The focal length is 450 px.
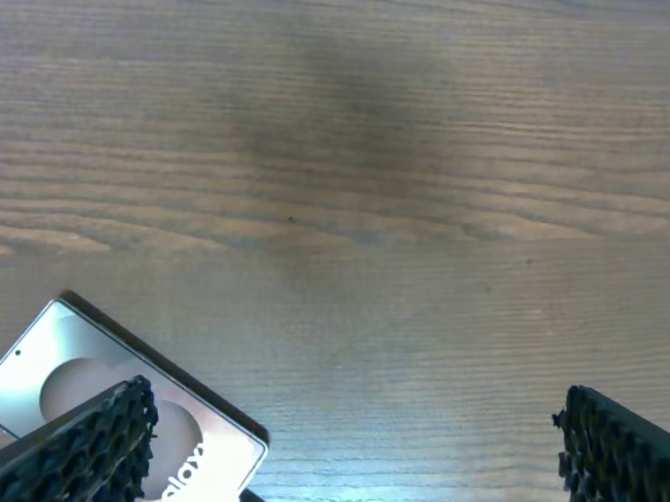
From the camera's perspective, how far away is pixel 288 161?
1.072ft

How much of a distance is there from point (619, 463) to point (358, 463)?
0.783ft

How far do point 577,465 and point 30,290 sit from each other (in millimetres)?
323

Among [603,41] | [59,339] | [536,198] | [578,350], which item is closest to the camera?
[59,339]

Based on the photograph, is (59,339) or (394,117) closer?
(59,339)

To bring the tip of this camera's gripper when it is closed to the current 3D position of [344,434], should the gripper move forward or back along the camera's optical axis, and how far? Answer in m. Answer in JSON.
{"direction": "forward", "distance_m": 0.195}

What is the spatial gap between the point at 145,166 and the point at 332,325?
0.169m

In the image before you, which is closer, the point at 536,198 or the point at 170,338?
the point at 170,338

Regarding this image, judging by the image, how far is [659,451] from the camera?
0.063 metres

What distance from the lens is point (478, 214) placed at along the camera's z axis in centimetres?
32.5

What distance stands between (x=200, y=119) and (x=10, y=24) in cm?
15.2

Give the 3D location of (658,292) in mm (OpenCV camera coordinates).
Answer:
(241, 31, 319)

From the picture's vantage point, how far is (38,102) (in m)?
0.327

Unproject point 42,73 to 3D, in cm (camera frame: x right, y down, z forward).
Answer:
(-20.5, -12.5, 33.2)

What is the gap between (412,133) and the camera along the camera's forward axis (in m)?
0.336

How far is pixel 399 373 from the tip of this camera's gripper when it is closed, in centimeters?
21.3

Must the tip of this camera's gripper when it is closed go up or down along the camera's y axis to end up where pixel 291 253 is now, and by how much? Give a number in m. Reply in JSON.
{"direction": "up", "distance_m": 0.032}

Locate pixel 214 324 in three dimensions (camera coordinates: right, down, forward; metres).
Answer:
(-0.078, 0.048, 0.301)

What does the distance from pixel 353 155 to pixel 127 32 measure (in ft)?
0.620

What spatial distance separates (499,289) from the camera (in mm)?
314

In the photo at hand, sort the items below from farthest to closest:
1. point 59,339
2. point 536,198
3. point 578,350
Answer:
point 536,198
point 578,350
point 59,339

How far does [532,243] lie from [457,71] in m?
0.146

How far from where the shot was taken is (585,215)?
1.078 feet

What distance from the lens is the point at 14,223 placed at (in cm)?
30.9

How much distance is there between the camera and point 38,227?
0.309 metres

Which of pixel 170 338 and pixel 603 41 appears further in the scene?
pixel 603 41

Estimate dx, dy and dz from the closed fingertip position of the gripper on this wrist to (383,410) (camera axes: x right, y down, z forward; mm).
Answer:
(26, 70, 199)
